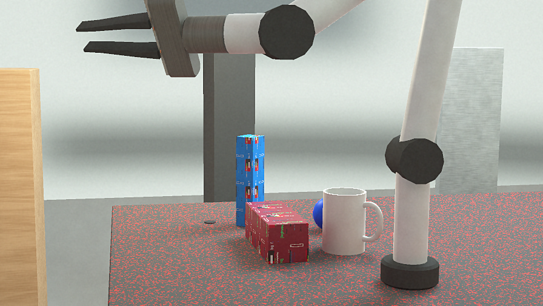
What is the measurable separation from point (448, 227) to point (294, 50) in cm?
72.6

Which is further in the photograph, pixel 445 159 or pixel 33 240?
pixel 445 159

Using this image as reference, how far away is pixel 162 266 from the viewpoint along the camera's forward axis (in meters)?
1.177

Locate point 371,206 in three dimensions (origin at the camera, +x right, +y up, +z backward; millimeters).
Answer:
(171, -91, -1247)

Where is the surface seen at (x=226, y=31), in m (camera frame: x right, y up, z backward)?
(-0.055, 0.151, -0.903)

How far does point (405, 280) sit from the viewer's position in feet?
3.497

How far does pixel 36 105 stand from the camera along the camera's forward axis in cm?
250.8

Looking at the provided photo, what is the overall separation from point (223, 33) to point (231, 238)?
1.814 ft

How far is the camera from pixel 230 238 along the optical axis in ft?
4.454

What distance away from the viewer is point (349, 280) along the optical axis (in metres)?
1.116

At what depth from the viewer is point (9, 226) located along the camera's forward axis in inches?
94.57

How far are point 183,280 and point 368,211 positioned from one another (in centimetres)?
60.8

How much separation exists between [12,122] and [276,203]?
1.332 m

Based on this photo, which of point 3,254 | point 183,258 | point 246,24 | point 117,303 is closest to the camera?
point 246,24

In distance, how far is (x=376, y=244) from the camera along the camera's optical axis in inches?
52.26

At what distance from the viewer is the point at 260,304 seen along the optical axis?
3.296ft

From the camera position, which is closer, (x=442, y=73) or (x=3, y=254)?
(x=442, y=73)

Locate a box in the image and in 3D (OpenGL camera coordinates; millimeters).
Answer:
[249,173], at (-44, -40, -1431)

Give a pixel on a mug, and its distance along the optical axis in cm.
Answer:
[347, 221], 124.5 cm
